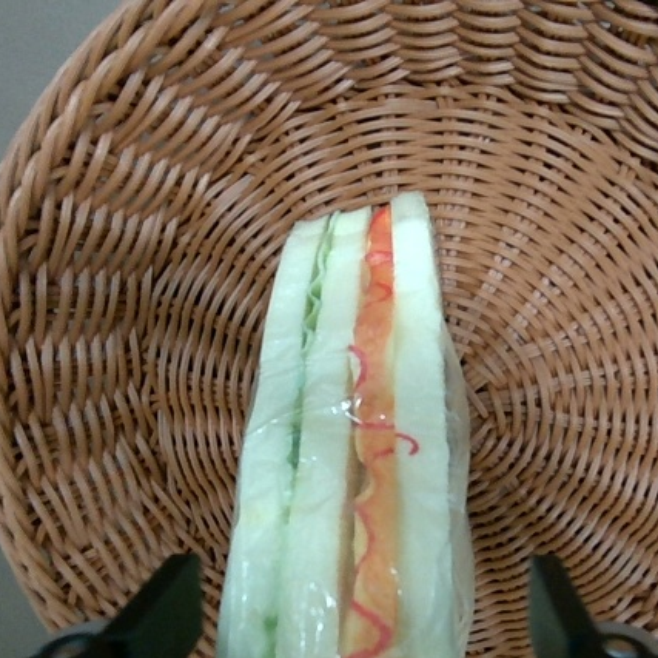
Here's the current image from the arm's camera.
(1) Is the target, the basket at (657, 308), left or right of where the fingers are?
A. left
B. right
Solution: B.
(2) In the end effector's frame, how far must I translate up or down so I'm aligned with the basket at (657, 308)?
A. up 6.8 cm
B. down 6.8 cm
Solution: A.
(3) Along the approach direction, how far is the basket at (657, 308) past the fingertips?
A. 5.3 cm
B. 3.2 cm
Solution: A.
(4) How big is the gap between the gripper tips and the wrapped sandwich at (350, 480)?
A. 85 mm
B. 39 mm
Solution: B.
